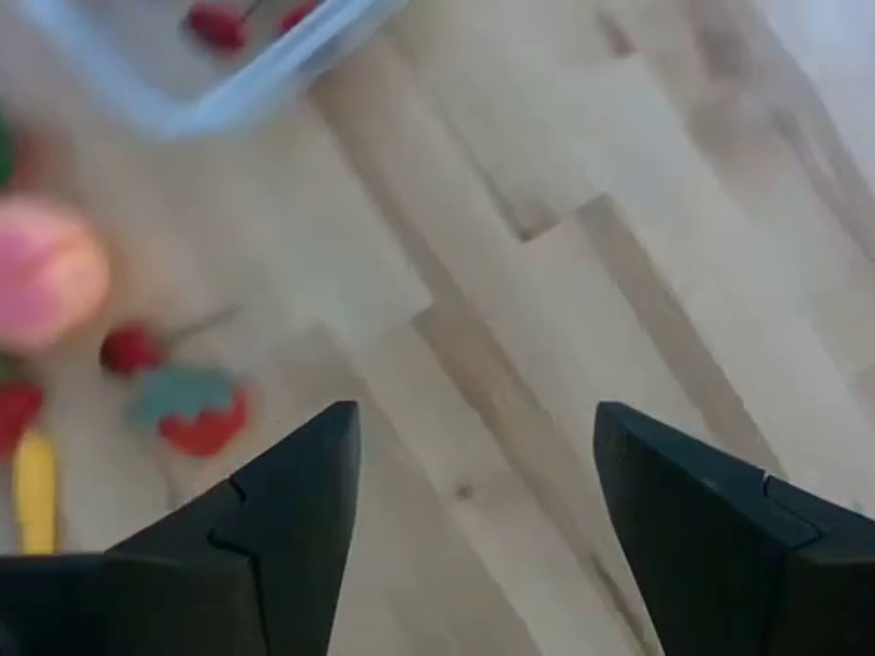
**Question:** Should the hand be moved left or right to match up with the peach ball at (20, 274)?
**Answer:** Confirmed: left.

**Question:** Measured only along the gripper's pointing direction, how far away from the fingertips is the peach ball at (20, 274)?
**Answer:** Something like 0.098 meters.

